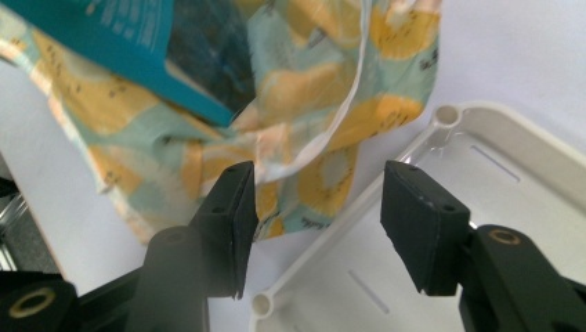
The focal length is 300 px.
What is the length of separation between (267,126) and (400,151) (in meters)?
0.112

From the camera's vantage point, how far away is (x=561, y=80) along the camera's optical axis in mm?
198

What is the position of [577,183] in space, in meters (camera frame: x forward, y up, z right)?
(0.168, -0.010, 0.160)

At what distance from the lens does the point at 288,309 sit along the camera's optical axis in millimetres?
213

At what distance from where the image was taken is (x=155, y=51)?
0.369ft

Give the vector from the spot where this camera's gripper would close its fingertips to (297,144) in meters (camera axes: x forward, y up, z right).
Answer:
(0.043, 0.017, -0.006)

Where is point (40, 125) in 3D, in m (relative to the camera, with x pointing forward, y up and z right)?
(0.339, 0.046, -0.286)

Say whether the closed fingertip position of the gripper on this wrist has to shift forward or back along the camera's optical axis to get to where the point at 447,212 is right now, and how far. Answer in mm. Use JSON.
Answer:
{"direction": "back", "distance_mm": 43}

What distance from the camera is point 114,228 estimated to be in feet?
0.916

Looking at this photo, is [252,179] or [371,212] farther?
[371,212]

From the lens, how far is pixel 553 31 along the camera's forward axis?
0.676 feet

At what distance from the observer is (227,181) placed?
0.088 meters

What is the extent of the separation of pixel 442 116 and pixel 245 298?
0.187 m

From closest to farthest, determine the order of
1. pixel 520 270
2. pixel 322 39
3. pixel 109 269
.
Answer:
pixel 520 270 < pixel 322 39 < pixel 109 269

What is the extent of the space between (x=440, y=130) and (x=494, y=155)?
48 mm

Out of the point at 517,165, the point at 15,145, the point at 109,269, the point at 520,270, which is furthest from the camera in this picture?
the point at 15,145

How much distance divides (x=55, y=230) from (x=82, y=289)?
0.071 meters

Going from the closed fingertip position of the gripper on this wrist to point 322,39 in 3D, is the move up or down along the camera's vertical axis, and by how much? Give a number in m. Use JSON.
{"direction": "up", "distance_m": 0.067}

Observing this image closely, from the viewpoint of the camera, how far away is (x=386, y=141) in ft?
0.732

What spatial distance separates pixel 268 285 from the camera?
223 mm

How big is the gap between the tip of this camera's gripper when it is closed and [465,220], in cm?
5.4

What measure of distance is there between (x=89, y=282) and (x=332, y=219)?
0.238 metres

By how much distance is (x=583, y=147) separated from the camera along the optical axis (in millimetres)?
187

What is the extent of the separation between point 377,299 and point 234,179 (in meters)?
0.157

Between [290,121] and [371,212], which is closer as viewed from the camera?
[290,121]

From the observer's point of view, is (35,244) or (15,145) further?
(35,244)

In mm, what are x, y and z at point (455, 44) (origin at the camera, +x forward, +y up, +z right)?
(223, 90, 122)
